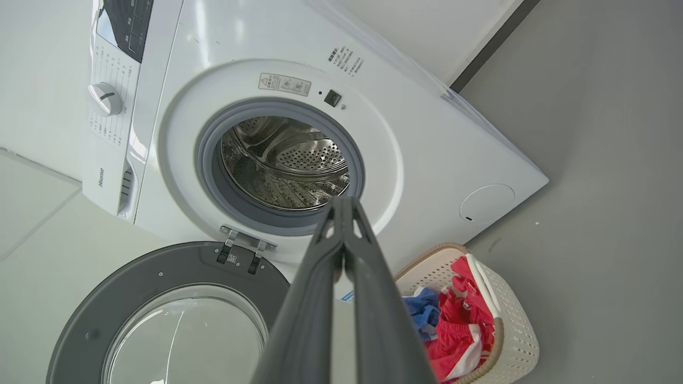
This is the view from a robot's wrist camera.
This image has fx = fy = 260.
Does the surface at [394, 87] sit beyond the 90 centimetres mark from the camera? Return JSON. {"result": false}
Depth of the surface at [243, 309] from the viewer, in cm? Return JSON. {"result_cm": 58}
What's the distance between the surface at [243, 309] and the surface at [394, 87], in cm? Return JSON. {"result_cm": 54}
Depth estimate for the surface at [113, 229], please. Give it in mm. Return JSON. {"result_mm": 1123}
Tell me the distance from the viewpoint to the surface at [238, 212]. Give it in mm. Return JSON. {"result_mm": 615}
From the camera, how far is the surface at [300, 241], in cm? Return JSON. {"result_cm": 67}
